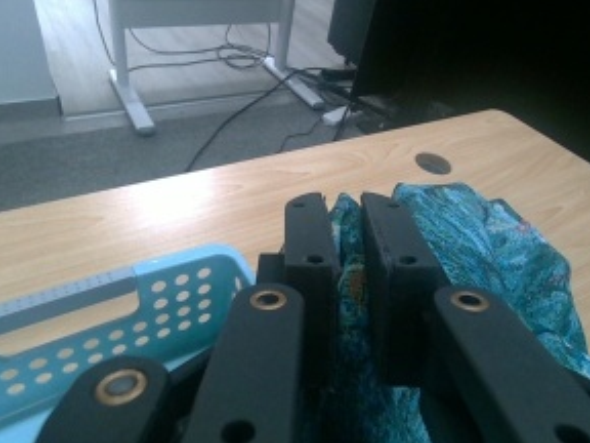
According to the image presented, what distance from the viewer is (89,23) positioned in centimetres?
233.2

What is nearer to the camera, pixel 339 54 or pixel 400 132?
pixel 400 132

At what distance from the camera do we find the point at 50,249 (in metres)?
0.380

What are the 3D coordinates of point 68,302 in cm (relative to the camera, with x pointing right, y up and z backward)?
(-12.8, -4.6, -25.4)

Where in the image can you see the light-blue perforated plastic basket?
[21, 347]

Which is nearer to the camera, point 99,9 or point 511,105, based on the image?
point 511,105

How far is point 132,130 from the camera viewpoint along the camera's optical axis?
165.7 cm

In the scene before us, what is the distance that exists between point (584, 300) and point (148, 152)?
56.11 inches

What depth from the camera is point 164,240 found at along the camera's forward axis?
1.332 ft

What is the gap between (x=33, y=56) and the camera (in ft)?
4.863

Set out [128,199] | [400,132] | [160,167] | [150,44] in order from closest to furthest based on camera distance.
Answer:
[128,199] < [400,132] < [160,167] < [150,44]

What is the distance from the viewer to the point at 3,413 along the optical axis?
10.70 inches

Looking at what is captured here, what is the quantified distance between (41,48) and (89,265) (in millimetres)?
1438

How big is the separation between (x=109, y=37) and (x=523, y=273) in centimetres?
247.1

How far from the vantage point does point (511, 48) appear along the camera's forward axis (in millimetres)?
1354

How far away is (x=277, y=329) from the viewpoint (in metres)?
0.065

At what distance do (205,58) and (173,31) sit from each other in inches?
13.80

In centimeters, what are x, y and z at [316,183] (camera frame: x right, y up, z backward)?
(2.5, 4.3, -50.6)
